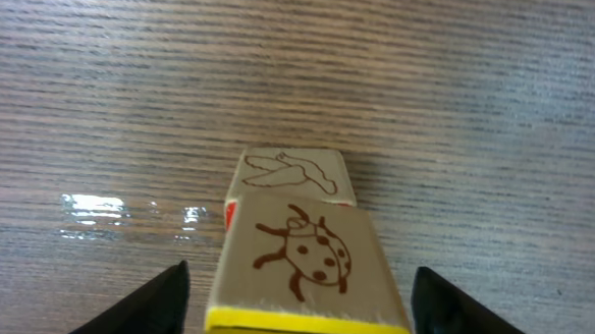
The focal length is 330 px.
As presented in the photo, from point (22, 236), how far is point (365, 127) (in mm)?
121

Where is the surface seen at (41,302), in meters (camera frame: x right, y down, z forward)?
(-0.098, 0.052, 0.127)

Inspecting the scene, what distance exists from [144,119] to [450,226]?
104 mm

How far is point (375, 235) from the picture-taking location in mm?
65

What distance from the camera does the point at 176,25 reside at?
8.4 centimetres

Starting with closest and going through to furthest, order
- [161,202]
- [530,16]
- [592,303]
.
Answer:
1. [530,16]
2. [161,202]
3. [592,303]

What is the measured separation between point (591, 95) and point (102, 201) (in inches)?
5.99

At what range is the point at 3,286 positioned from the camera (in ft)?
0.405

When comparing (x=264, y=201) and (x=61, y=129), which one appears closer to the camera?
(x=264, y=201)

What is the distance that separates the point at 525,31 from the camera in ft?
0.280

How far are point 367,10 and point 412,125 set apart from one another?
3.5 centimetres

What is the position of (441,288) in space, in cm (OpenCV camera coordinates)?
(3.4, 2.9, 7.8)

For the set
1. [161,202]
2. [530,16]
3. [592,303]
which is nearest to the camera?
[530,16]

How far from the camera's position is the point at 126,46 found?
0.086 metres

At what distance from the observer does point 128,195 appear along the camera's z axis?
0.350 feet

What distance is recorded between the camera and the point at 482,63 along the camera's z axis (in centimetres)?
8.9

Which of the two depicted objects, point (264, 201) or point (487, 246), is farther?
point (487, 246)

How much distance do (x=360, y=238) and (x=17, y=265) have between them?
12.8cm

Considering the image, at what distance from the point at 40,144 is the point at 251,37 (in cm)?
7.1

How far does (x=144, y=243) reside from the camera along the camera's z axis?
115 mm

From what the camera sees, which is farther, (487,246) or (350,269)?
(487,246)

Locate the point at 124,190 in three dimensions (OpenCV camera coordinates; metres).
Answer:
(-0.055, 0.008, 0.106)

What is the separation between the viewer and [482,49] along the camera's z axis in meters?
0.087
